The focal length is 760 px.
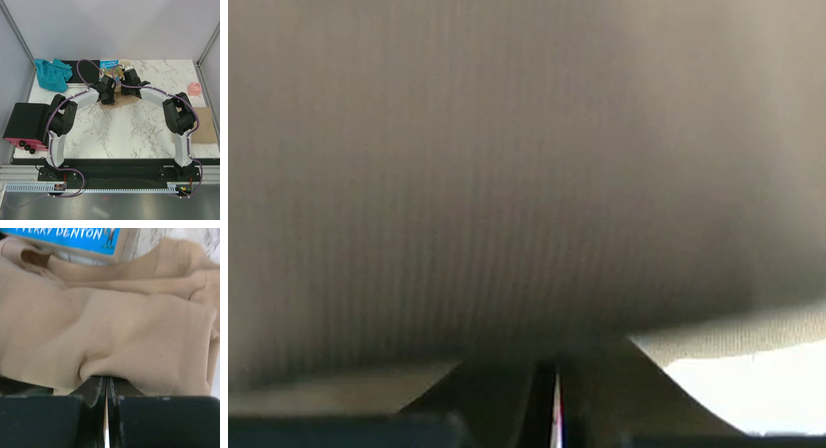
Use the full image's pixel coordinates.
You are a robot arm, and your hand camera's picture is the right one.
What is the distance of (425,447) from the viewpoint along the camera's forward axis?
0.117 feet

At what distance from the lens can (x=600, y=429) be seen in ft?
0.252

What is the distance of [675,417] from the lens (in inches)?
3.19

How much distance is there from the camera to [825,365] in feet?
0.624

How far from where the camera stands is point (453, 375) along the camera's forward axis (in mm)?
94

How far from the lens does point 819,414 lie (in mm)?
196

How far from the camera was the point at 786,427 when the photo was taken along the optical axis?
0.195 m

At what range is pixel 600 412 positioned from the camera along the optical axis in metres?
0.082

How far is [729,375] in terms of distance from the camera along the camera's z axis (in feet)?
0.604
